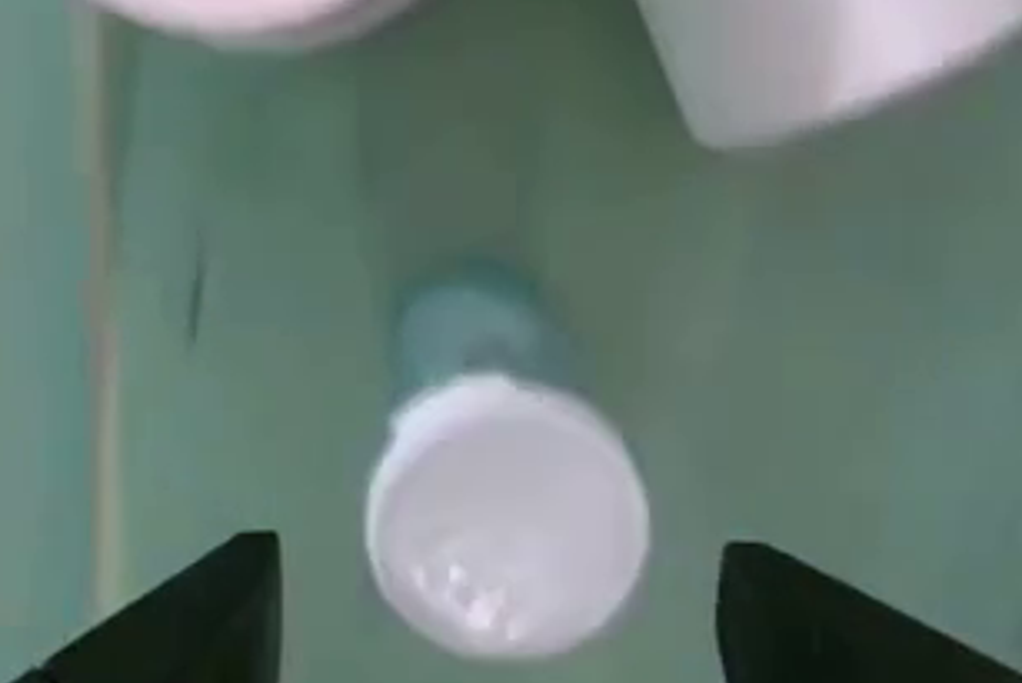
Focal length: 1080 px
**Judging by the image, how wide do you think the white cap near [511, 534] is?**
about 2.5 centimetres

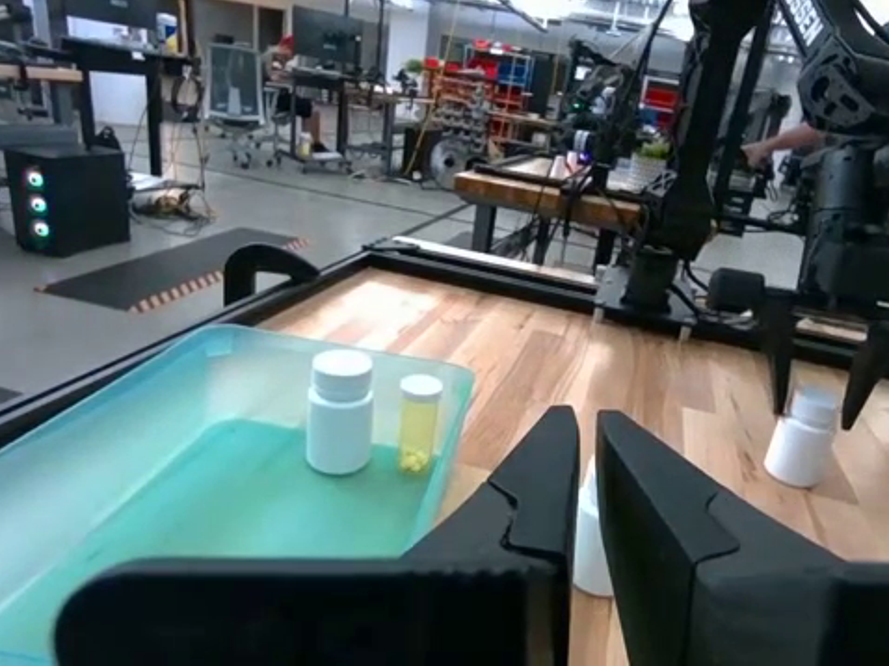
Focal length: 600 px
**Judging by the image, how wide do you think the white-capped bottle near [339, 397] is?**
about 3.8 centimetres

